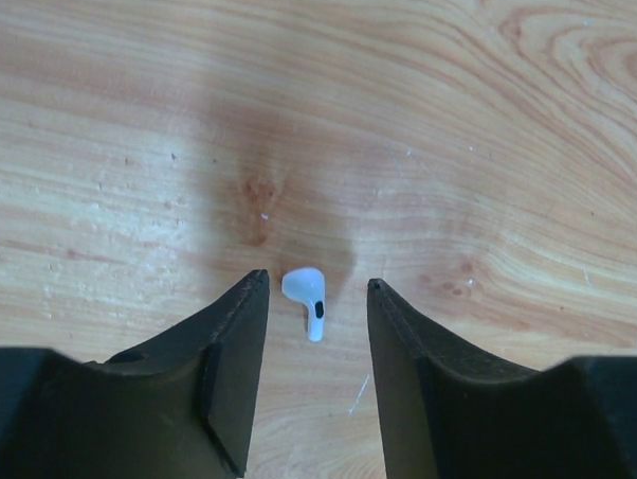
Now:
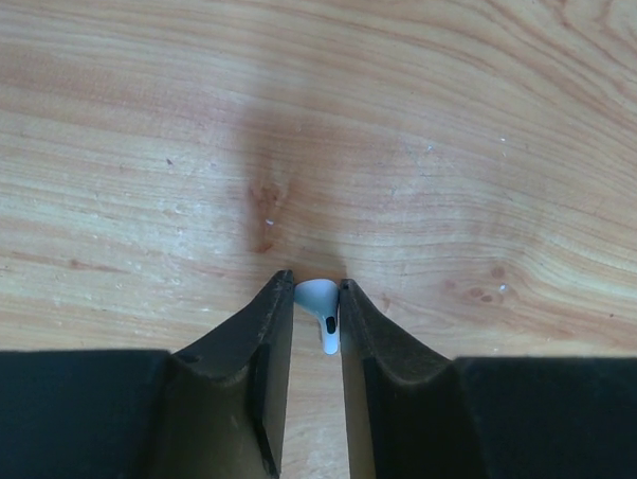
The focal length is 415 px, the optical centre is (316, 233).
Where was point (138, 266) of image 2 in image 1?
[135, 257]
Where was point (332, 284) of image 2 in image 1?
[321, 276]
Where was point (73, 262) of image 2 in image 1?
[70, 252]
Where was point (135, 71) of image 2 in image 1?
[148, 71]
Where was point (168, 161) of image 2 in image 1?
[173, 156]
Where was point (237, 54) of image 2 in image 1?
[243, 61]
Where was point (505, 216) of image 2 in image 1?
[472, 216]
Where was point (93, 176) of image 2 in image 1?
[98, 167]
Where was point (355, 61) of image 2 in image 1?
[346, 74]
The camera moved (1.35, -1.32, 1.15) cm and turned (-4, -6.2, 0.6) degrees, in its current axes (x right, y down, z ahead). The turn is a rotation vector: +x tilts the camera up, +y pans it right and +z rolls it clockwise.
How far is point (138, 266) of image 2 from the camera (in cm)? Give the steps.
Same point in image 1: (135, 257)
Lens distortion: small
With the camera's turn undone = (135, 257) rotated by (4, 6.2, -0.6) degrees = (187, 229)
Disparity in x = 187 - 138 = 49 px
Pixels from centre = 187 - 316 = -129 px
Depth = (focal length * move right - pixels from centre * move ahead) / disparity = (415 * 1.35 - (-129) * 1.15) / 49 = (560.25 - (-148.35)) / 49 = 708.6 / 49 = 14.5 cm
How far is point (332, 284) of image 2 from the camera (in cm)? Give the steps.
Same point in image 1: (321, 276)
Lens distortion: small
With the camera's turn undone = (321, 276) rotated by (4, 6.2, -0.6) degrees = (366, 247)
Disparity in y = 247 - 284 = -37 px
Pixels from centre = 247 - 233 = 14 px
Depth = (focal length * move down - pixels from centre * move ahead) / disparity = (415 * (-1.32) - 14 * 1.15) / (-37) = (-547.8 - 16.1) / (-37) = -563.9 / (-37) = 15.2 cm
